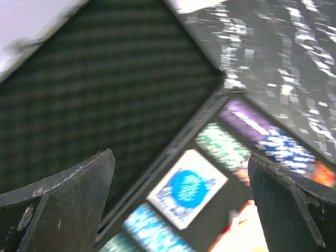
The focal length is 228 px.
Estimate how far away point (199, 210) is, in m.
0.309
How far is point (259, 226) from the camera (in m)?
0.295
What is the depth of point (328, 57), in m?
0.400
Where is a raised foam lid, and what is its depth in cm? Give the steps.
Position in the image: (95, 89)
Endpoints: (29, 58), (141, 175)
Span in pixels = sqrt((141 - 29)^2 + (175 - 58)^2) = 162 px
Real span ≈ 20.2 cm
Distance from the camera = focal length * real span / span in pixels = 228 * 20.2 / 162 = 28.4 cm
